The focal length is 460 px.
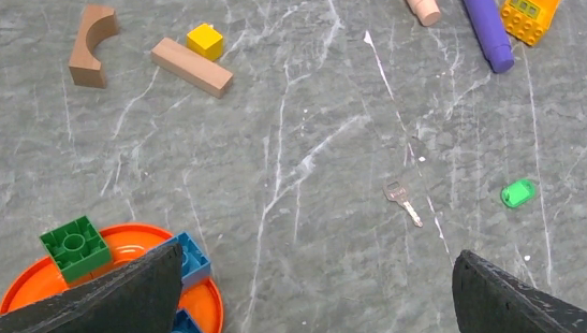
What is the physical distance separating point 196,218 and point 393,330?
189 mm

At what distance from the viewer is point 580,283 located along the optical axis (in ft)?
1.40

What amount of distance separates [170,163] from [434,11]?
1.175 feet

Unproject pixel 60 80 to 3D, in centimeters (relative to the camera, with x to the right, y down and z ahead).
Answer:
(-20.5, -7.6, 43.7)

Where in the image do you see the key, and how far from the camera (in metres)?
(404, 202), 0.437 metres

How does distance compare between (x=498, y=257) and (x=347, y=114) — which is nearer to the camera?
(x=498, y=257)

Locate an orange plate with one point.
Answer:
(27, 285)

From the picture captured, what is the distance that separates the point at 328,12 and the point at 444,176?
0.24m

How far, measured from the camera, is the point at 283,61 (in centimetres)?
49.8

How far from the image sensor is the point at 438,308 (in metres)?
0.39

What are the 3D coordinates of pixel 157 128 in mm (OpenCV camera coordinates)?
(-120, -33, 430)

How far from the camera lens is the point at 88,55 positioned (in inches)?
16.77

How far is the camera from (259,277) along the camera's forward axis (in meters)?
0.38

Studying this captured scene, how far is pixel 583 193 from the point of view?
48.6 centimetres

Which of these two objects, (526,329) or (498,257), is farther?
(498,257)

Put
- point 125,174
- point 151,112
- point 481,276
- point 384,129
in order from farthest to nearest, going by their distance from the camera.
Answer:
point 384,129
point 151,112
point 125,174
point 481,276

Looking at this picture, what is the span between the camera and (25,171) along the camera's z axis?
0.39 metres

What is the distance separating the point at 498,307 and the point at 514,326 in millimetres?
10

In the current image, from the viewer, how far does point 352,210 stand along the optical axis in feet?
1.39
